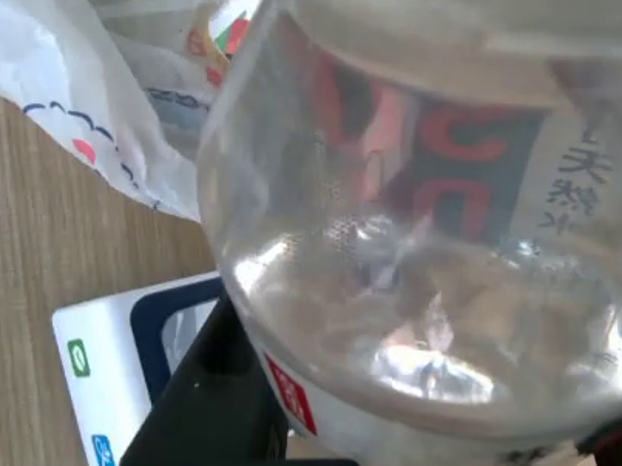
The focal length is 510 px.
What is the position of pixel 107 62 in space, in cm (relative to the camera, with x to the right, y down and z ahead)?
(-9.9, -8.4, 26.3)

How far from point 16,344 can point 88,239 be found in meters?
0.07

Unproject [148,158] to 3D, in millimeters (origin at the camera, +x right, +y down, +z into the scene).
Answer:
(-87, -41, 289)

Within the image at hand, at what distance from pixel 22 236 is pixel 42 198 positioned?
0.075 feet

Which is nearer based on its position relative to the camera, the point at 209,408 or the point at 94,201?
the point at 209,408

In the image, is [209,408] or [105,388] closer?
[209,408]

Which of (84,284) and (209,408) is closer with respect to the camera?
(209,408)

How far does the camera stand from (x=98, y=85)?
261 mm

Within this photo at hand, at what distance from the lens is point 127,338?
246mm

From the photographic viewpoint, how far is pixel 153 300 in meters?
0.26

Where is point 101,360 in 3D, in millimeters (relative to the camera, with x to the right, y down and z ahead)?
(-98, 60, 250)

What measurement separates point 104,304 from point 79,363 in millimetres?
38

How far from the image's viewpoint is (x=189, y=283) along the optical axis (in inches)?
10.59

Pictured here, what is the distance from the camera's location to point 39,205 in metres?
0.28

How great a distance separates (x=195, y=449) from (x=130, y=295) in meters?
0.19

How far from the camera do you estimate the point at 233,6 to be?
1.186 feet

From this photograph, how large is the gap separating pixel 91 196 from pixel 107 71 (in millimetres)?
72

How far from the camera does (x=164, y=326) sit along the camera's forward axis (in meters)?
0.26

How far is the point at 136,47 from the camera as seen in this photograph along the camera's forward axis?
34.5 cm

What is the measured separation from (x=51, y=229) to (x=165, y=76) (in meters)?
0.13

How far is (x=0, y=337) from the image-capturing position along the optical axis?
257 millimetres
